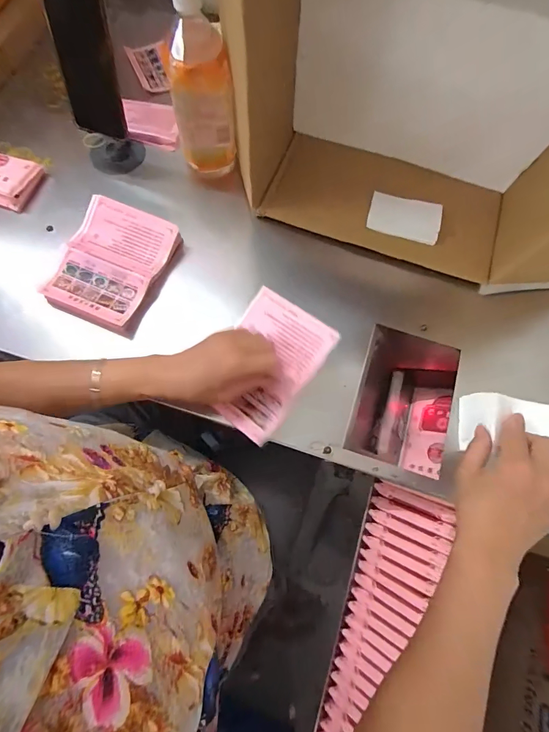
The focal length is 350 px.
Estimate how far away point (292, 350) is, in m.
0.43
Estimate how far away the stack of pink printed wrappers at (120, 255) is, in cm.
48.1
